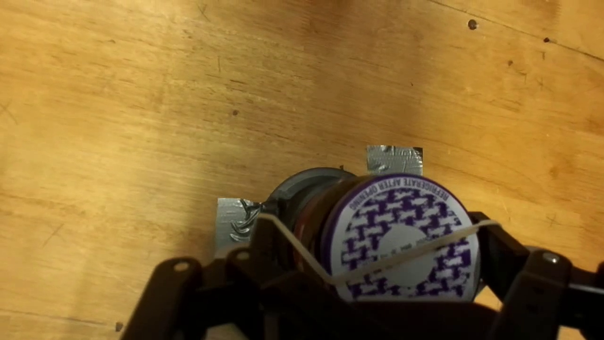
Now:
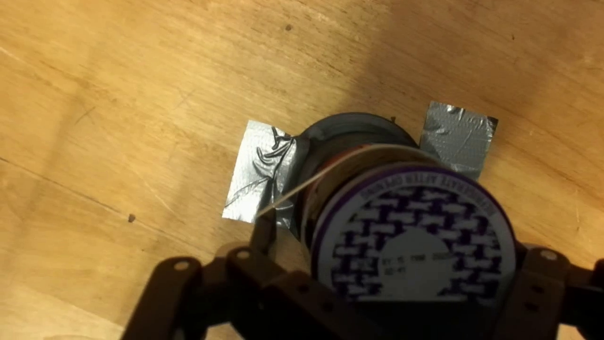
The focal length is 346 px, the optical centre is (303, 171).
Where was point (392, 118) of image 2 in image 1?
[341, 166]
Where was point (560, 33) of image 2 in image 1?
[443, 74]
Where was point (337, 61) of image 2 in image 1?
[283, 131]
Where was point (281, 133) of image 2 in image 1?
[250, 203]
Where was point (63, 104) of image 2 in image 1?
[28, 229]
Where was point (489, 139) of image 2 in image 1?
[420, 164]
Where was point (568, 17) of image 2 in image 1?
[444, 62]
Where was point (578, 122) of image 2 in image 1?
[479, 135]
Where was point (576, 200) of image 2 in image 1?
[500, 196]
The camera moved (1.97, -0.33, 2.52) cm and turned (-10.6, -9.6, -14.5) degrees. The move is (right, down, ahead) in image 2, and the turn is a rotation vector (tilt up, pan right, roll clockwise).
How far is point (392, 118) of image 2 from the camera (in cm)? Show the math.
Same point in image 1: (341, 166)
Lens distortion: small
Without the rotation = (341, 166) rotated by (10.6, 9.6, 14.5) degrees = (410, 118)
Parallax in x = 410 − 392 = 18 px
Pixels from centre = 410 − 303 = 107 px
Depth = (focal length × move right − pixels from centre × move ahead) ÷ parallax = (346 × 1.97 − 107 × 2.52) ÷ 18 = (681.62 − 269.64) ÷ 18 = 411.98 ÷ 18 = 22.9 cm
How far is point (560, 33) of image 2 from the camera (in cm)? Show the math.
Same point in image 1: (443, 74)
Lens distortion: small
Without the rotation = (443, 74) rotated by (10.6, 9.6, 14.5) degrees = (561, 41)
Parallax in y = 41 − 33 = 8 px, too small to triangulate
Depth by eye ≈ 23.2 cm
